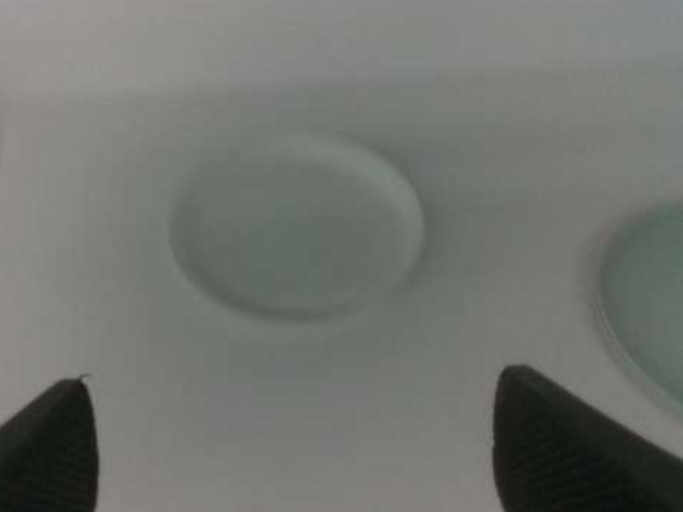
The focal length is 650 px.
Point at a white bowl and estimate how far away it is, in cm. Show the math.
Location: (298, 223)
Edge pixels: (172, 218), (423, 237)
Size in the image = √((423 − 172)² + (237 − 218)²) = 252 px
Actual size ≈ 18.3 cm
Distance from the camera = focal length × actual size ÷ size in the image = 650 × 18.3 ÷ 252 = 47.2 cm
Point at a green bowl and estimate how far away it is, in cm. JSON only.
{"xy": [679, 317], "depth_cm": 42.4}
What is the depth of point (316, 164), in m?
0.525
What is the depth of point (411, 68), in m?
0.597
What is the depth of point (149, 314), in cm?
44.8
